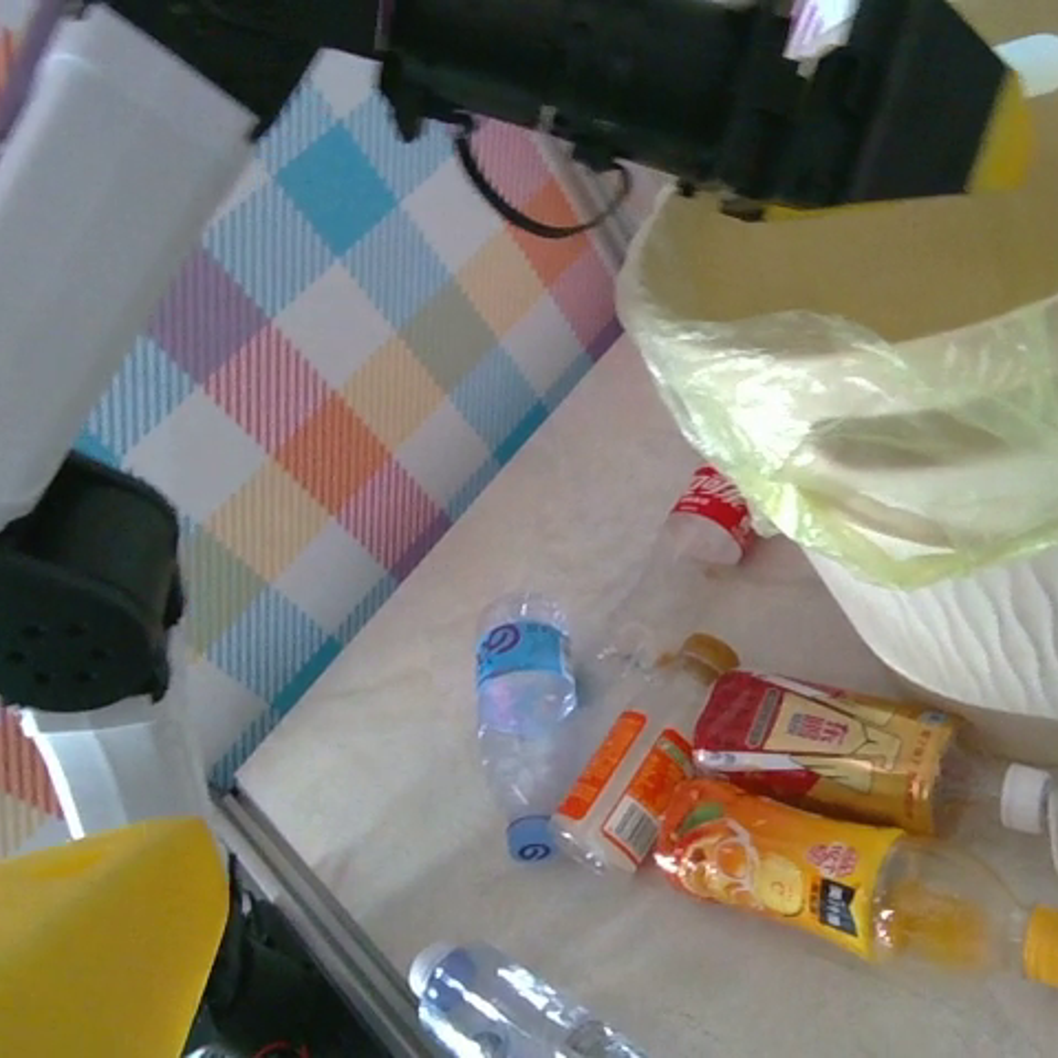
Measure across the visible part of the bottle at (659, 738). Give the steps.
Physical size ≈ 15.6 cm
Opposite edges: (586, 862), (717, 642)
Size in pixels = √((717 - 586)² + (862 - 642)²) = 256 px
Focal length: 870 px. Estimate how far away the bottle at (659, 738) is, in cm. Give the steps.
Depth = focal length · physical size / size in pixels = 870 · 15.6 / 256 = 53.0 cm
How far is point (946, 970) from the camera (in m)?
0.410
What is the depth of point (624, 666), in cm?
59.2
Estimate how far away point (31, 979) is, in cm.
6.6
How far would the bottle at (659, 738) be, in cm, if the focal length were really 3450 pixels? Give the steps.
Depth = focal length · physical size / size in pixels = 3450 · 15.6 / 256 = 210.2 cm
